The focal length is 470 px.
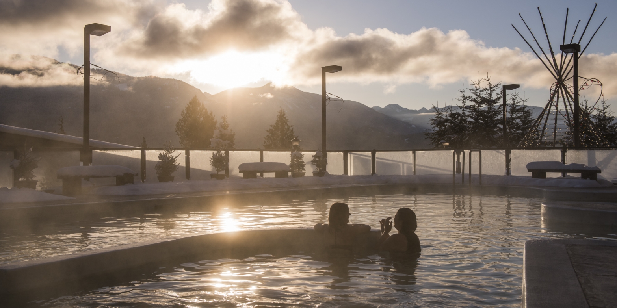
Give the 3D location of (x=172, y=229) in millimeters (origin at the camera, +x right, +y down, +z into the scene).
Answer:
(-2402, 1324, 8266)

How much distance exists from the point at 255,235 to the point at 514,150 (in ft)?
58.5

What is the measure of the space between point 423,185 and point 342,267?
12.9 metres

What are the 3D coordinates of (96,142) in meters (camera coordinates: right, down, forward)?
(-14.07, -0.77, 31.12)

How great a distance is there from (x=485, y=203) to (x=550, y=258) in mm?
9221

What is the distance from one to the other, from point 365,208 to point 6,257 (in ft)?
25.8

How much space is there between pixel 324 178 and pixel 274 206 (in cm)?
765

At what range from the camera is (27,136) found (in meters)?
25.0

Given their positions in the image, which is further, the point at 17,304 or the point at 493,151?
the point at 493,151

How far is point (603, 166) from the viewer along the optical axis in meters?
18.6

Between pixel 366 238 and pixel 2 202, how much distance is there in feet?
26.5

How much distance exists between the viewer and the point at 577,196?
1178cm

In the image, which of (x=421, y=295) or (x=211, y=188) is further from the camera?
(x=211, y=188)

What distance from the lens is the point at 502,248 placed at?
637 cm

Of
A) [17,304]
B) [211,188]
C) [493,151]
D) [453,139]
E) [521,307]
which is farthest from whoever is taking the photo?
[453,139]

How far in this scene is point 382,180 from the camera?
1964 centimetres

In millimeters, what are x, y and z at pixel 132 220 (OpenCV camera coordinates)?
(-3521, 1340, 9398)

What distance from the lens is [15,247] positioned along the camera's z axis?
6535 mm

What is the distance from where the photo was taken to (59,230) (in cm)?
817

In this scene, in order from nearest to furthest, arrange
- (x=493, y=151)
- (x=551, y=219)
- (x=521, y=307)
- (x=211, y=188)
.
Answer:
(x=521, y=307)
(x=551, y=219)
(x=211, y=188)
(x=493, y=151)

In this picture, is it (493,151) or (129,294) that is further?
(493,151)

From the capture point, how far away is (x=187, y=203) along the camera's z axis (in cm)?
1149

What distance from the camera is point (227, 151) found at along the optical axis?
2075 centimetres
